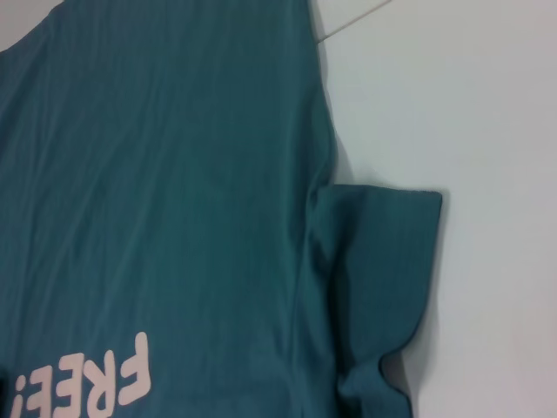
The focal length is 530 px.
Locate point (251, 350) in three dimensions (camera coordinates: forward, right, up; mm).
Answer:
(329, -20, -87)

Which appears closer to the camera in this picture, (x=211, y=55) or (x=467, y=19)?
(x=467, y=19)

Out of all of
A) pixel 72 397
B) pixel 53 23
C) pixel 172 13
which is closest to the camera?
pixel 72 397

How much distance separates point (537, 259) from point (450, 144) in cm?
8.2

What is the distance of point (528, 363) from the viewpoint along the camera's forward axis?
9.59 inches

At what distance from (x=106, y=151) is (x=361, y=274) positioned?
30.7 cm

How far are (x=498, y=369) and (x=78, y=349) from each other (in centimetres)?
32.2

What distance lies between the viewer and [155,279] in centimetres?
40.4

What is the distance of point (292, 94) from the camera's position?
38.6 cm

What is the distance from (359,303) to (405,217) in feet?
0.18

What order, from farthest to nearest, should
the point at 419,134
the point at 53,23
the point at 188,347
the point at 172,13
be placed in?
1. the point at 53,23
2. the point at 172,13
3. the point at 188,347
4. the point at 419,134

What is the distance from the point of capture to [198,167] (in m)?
0.42

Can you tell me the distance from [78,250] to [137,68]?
0.608 ft

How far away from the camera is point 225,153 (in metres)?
0.41

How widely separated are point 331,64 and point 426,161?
0.11 metres

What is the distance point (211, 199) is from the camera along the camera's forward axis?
39.8 cm

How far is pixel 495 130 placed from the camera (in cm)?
29.0

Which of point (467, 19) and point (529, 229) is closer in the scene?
point (529, 229)

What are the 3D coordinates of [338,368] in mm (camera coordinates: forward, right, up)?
(291, 30, -87)

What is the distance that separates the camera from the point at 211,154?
1.363ft

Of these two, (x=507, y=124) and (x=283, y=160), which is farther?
(x=283, y=160)

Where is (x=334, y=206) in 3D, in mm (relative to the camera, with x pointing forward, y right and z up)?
(318, 31, 2)

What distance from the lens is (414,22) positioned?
34.6 cm
